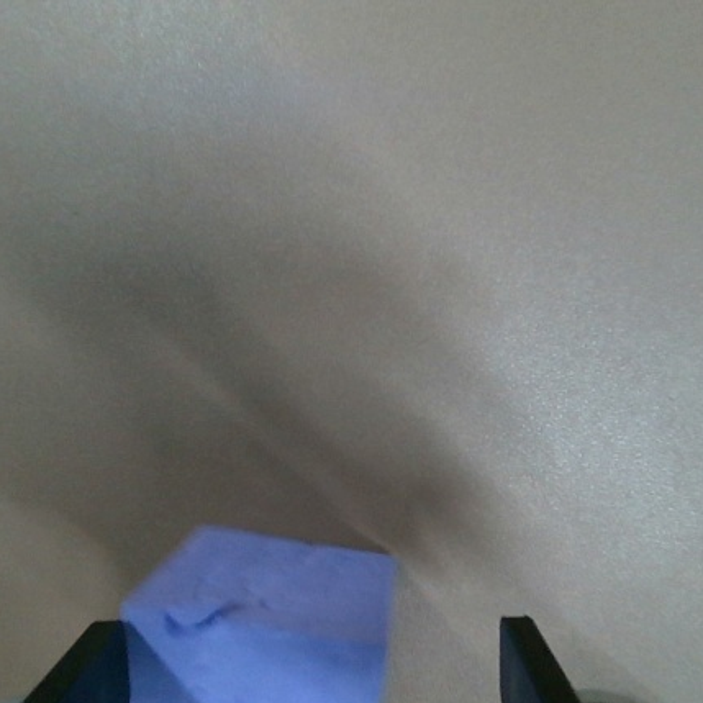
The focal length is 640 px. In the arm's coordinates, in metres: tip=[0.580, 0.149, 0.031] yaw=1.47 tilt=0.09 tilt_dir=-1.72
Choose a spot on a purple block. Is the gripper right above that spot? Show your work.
Purple block: pixel (263, 656)
Where the gripper would land: (314, 626)
Error right in the picture ≈ -0.007 m
Error up in the picture ≈ 0.008 m, after correcting for the viewing angle (in raw pixels, the point is below the landing spot)
Picture right, in the arm's axes = (cos(yaw), sin(yaw)) = (cos(1.47), sin(1.47)) = (0.101, 0.995)
Picture up, in the arm's axes = (-sin(yaw), cos(yaw)) = (-0.995, 0.101)
Move = error right · picture right + error up · picture up = -0.007 · (0.101, 0.995) + 0.008 · (-0.995, 0.101) = (-0.009, -0.006) m
New position = tip + move = (0.580, 0.149) + (-0.009, -0.006) = (0.571, 0.143) m
Length of the move = √((-0.009)² + (-0.006)²) = 0.011 m
Lined up (within 0.02 m)? 0.011 < 0.02, so yes
